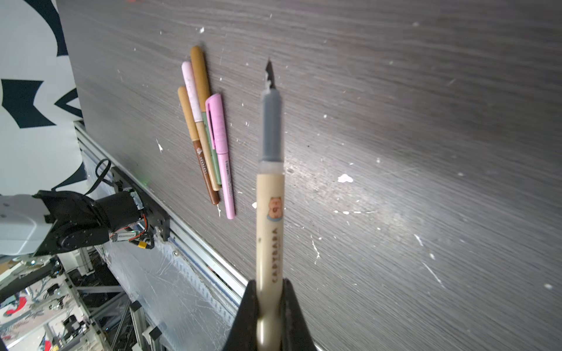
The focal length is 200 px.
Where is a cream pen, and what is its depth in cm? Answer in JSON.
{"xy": [270, 187], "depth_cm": 7.3}
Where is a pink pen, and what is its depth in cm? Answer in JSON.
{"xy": [213, 104], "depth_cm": 20.4}
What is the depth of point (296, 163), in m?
0.182
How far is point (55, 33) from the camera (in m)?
0.426
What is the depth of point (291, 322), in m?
0.067
